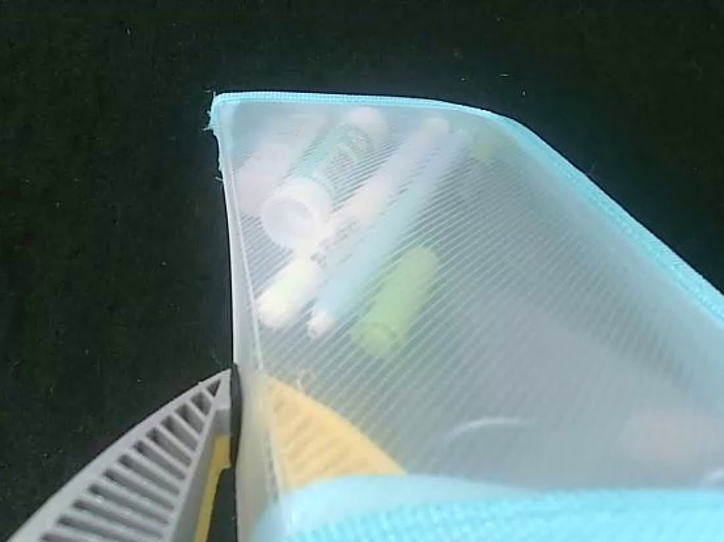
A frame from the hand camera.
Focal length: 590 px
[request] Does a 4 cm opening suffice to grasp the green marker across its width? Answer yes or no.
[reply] yes
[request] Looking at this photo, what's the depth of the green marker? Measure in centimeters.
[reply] Approximately 22 cm.
